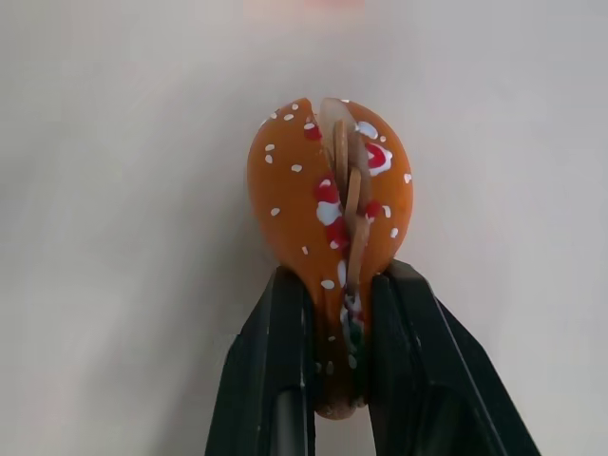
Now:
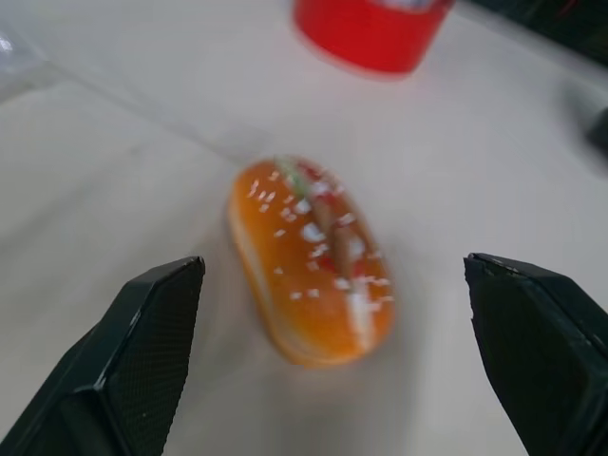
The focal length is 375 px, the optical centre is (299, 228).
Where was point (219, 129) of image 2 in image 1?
out of view
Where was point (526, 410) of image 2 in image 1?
on the gripper
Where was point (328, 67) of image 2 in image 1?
out of view
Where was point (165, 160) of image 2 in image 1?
out of view
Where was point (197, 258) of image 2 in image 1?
on the gripper
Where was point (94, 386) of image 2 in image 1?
on the gripper
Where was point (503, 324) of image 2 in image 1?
on the gripper
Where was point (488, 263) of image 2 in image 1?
on the gripper
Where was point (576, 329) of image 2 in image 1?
on the gripper
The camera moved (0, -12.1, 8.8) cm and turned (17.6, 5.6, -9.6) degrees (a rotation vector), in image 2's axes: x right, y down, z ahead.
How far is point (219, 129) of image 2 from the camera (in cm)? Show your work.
In image 1: out of view, so can't triangulate
Depth ≈ 19.7 cm
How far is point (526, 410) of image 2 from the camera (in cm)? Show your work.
In image 1: it moves with the camera, so can't triangulate
Depth ≈ 7.0 cm
